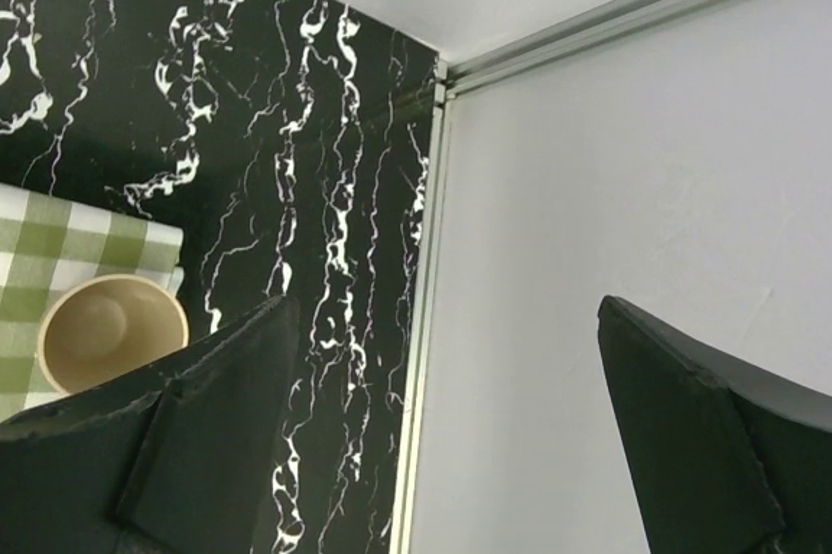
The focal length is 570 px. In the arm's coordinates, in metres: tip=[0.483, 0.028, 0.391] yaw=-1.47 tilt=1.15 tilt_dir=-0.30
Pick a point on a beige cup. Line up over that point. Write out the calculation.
Beige cup: at (114, 325)
Spot straight below the gripper: (159, 307)
Gap right in the picture ≈ -0.011 m
Gap up in the picture ≈ -0.014 m
Picture right, in the arm's axes = (cos(yaw), sin(yaw)) = (cos(-1.47), sin(-1.47)) = (0.101, -0.995)
Picture up, in the arm's axes = (-sin(yaw), cos(yaw)) = (0.995, 0.101)
Move = gap right × picture right + gap up × picture up = -0.011 × (0.101, -0.995) + (-0.014) × (0.995, 0.101) = (-0.015, 0.010) m
Target = tip + move = (0.483, 0.028) + (-0.015, 0.010) = (0.468, 0.038) m
Distance to move = √((-0.015)² + 0.010²) = 0.018 m
Lined up before the move (within 0.02 m)? 0.018 < 0.02, so yes
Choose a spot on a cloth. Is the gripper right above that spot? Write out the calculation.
Cloth: at (46, 245)
Spot straight below the gripper: (159, 307)
Gap right in the picture ≈ -0.058 m
Gap up in the picture ≈ 0.042 m
Picture right, in the arm's axes = (cos(yaw), sin(yaw)) = (cos(-1.47), sin(-1.47)) = (0.101, -0.995)
Picture up, in the arm's axes = (-sin(yaw), cos(yaw)) = (0.995, 0.101)
Move = gap right × picture right + gap up × picture up = -0.058 × (0.101, -0.995) + 0.042 × (0.995, 0.101) = (0.036, 0.062) m
Target = tip + move = (0.483, 0.028) + (0.036, 0.062) = (0.519, 0.090) m
Distance to move = √(0.036² + 0.062²) = 0.072 m
Lined up (within 0.02 m)? 0.072 ≥ 0.02, so no
